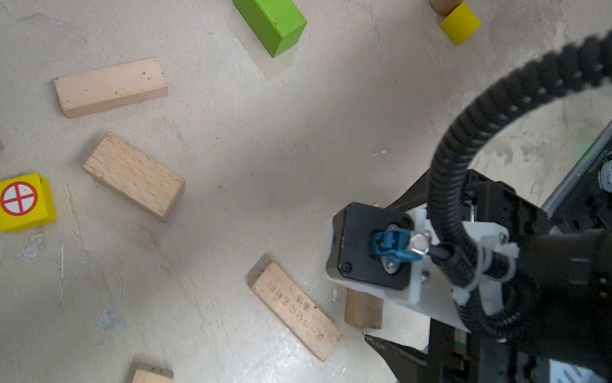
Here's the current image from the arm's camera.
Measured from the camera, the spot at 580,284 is 15.0 centimetres away.
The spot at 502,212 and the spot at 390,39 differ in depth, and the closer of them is the spot at 502,212.
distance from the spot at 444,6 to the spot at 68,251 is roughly 41.2 centimetres
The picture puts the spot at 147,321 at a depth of 22.0 centimetres.
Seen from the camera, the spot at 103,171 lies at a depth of 20.1 centimetres.
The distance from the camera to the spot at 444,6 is 36.7 centimetres.
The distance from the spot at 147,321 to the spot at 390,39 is 32.8 centimetres.
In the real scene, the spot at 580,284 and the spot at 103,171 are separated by 25.5 centimetres, point to point.
